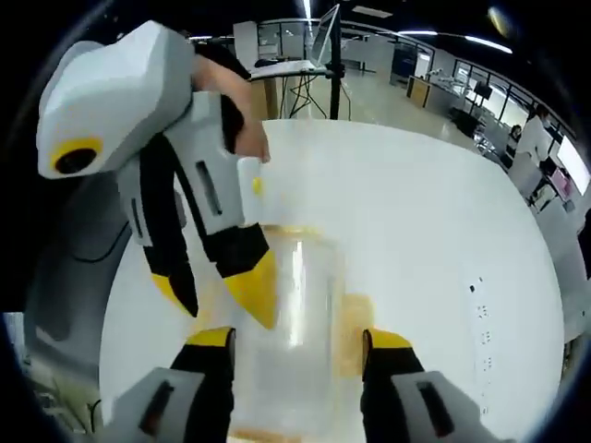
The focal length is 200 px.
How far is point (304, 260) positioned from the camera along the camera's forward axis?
24.2 cm

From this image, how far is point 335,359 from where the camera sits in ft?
0.57

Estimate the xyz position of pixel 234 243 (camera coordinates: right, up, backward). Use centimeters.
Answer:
(-2.9, -0.3, -8.8)

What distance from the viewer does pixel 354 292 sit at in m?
0.22

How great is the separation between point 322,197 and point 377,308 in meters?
0.18

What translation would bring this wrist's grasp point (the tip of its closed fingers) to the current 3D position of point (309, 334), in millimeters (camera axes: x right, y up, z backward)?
(3, -50, -63)

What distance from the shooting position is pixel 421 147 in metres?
0.42

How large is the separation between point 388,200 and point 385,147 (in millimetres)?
201

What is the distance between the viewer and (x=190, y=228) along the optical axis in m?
0.28

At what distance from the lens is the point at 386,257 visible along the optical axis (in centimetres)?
23.9

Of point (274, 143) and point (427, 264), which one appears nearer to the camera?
point (427, 264)

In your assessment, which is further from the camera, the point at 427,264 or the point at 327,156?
the point at 327,156

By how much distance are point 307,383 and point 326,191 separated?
10.80 inches

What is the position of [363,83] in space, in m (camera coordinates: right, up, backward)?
(1.822, 4.173, -3.836)

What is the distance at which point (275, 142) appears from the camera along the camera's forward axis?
1.349 feet

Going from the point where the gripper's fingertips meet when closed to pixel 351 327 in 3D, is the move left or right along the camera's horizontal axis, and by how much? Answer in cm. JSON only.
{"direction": "right", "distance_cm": 4.9}

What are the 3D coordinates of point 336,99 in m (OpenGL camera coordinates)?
(0.165, 0.565, -0.641)

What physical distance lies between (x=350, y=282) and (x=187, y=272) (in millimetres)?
177

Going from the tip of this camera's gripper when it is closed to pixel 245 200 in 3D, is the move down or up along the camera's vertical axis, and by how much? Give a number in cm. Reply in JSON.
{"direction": "up", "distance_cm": 7.1}

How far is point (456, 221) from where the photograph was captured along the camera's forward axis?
273mm

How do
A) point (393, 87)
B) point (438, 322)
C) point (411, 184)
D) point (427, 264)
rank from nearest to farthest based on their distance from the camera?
point (438, 322) → point (427, 264) → point (411, 184) → point (393, 87)

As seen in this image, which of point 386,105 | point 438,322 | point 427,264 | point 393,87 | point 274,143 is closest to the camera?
point 438,322

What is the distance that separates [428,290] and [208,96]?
289mm

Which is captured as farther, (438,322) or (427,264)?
(427,264)

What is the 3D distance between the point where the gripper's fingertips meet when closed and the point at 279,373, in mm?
101

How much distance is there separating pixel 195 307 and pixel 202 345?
63mm

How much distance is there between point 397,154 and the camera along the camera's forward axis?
387 mm
